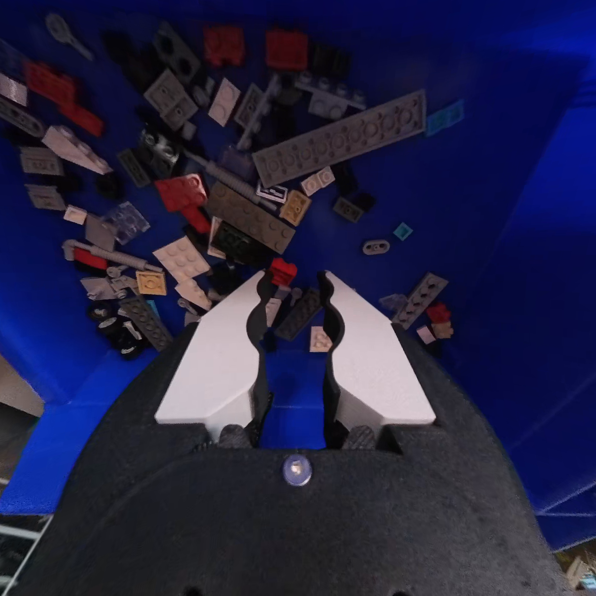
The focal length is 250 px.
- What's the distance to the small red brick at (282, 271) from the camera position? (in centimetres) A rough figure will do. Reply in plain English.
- About 15 cm.
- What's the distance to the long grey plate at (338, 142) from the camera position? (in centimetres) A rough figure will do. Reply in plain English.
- About 12 cm.
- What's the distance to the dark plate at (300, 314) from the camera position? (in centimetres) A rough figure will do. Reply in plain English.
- About 18 cm.
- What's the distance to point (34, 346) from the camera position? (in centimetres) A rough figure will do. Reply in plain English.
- About 14 cm.
